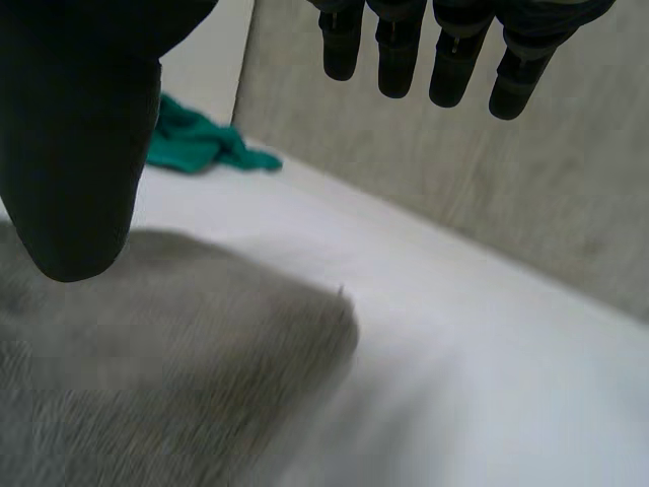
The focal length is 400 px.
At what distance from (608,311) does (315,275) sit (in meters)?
0.45

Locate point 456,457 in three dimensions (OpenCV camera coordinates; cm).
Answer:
(8.0, 12.8, 23.5)

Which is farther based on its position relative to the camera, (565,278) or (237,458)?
(565,278)

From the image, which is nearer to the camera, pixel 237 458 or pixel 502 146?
pixel 237 458

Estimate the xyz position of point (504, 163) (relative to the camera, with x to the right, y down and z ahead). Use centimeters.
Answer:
(29.0, -12.1, 62.9)

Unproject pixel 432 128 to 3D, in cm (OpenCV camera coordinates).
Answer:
(19.2, -19.3, 68.9)

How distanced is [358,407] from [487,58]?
23.12 inches

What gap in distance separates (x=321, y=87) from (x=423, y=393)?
68.0 cm

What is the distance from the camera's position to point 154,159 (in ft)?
1.77

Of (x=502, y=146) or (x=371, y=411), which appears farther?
(x=502, y=146)

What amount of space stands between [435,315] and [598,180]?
0.36 m

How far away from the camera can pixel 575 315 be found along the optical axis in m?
0.51

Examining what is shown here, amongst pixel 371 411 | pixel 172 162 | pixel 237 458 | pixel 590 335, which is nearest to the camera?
pixel 237 458

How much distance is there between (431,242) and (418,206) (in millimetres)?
139

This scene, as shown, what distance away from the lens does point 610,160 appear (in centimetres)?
54.7

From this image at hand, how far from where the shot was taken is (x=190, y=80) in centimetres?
83.2

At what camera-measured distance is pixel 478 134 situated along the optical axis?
0.65 metres

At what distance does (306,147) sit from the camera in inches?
33.75

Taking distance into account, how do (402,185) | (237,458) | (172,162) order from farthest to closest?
(402,185) > (172,162) > (237,458)

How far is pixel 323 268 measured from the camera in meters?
0.41

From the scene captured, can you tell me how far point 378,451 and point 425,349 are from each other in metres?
0.12

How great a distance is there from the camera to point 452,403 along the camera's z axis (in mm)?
277

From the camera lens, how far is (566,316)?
492mm
